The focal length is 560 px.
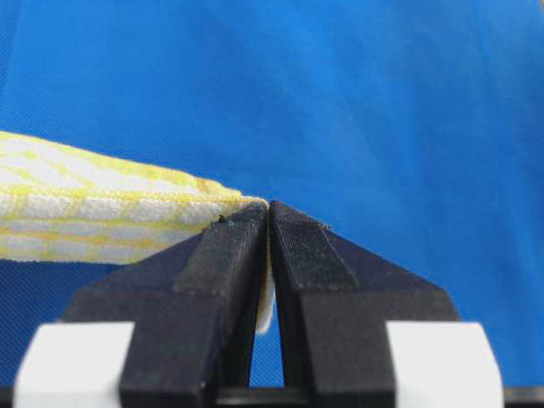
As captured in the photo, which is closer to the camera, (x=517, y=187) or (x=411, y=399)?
(x=411, y=399)

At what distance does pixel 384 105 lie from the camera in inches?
12.55

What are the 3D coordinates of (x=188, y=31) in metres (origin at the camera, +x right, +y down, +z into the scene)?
(-0.045, -0.093, 0.299)

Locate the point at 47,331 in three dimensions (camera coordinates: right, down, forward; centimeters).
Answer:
(-2.8, 1.6, 7.0)

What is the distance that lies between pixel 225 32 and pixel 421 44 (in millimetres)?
124

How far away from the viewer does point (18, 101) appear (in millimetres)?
257

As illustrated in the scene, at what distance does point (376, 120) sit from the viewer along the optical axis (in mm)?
313

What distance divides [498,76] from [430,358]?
1.080 feet

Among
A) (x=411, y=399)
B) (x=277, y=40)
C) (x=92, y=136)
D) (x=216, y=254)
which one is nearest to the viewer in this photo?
(x=411, y=399)

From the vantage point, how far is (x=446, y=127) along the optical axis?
32.6cm

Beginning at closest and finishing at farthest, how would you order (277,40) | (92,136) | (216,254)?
(216,254), (92,136), (277,40)

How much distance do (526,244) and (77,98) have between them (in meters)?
0.25

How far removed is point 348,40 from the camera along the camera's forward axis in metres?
0.33

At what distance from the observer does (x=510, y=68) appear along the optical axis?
0.36 meters

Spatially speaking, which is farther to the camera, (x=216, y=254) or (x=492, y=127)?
(x=492, y=127)

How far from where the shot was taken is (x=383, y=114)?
1.037 feet

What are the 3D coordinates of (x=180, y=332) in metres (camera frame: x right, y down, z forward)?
(-0.011, 0.016, 0.070)

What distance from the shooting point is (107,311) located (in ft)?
0.24

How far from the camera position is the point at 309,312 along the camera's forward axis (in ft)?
0.24

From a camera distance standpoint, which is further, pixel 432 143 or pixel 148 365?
pixel 432 143

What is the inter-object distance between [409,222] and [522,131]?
108 millimetres

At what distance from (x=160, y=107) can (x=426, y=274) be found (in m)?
0.16

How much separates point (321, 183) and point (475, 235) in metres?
0.09
